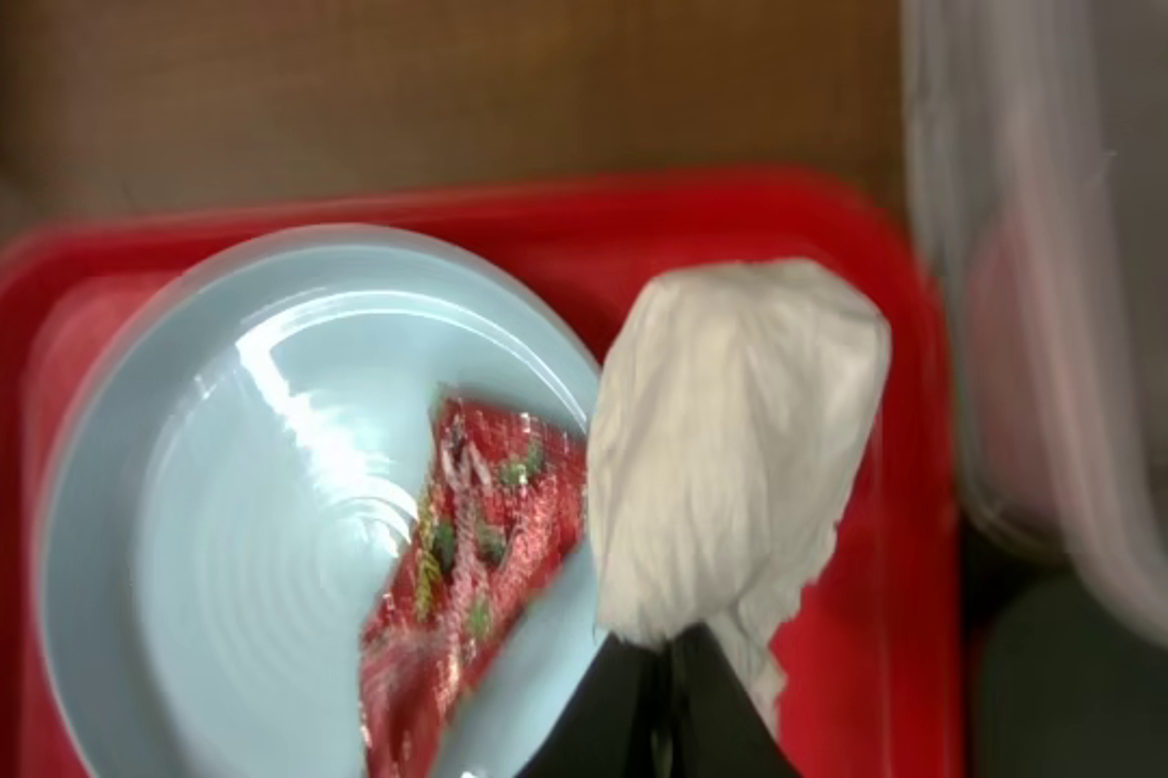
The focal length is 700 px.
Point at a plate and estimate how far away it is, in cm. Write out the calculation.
Position in the image: (241, 457)
Edge pixels: (86, 385), (384, 578)
Apparent size = sqrt((384 - 86)^2 + (578 - 385)^2) = 355 px
Physical size: about 10.1 cm
Depth = focal length * physical size / apparent size = 700 * 10.1 / 355 = 19.9 cm
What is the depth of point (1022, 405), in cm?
17.7
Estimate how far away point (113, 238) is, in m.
0.21
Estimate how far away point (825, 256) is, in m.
0.19
